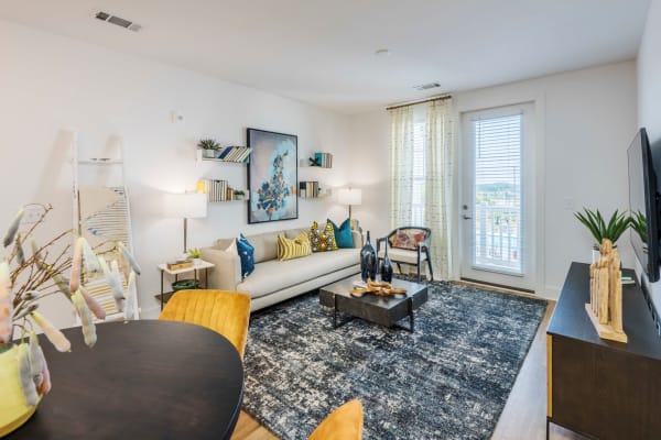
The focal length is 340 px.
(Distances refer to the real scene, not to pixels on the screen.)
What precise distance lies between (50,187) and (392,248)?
395 cm

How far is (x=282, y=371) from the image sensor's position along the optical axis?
2.46 meters

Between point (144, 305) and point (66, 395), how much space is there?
9.10 feet

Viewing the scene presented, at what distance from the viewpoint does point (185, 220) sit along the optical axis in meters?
3.64

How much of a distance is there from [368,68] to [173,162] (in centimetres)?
231

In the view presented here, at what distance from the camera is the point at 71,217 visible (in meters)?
2.95

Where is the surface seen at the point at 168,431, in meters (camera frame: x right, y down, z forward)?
(-0.38, 0.50, 0.80)

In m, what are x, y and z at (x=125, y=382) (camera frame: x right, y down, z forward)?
(-0.60, 0.48, 1.00)

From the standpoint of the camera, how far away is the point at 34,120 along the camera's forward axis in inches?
108

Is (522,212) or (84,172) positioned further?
(522,212)

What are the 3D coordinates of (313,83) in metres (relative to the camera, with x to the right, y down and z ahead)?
(-0.21, -1.66, 4.13)

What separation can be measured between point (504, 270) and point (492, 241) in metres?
0.39

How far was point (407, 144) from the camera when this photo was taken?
5156 millimetres

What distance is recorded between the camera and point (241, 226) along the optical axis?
4.31 metres

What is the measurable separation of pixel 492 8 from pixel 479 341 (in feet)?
8.55

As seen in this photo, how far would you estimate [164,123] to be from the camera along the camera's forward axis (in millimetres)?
3523

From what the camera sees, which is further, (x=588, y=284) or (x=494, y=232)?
(x=494, y=232)

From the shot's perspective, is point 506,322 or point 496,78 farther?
point 496,78

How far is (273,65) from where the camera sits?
356cm

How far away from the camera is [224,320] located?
1.65 meters

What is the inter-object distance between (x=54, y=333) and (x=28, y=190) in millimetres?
2721

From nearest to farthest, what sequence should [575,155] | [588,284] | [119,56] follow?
[588,284] → [119,56] → [575,155]

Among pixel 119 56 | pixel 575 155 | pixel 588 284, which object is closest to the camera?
pixel 588 284
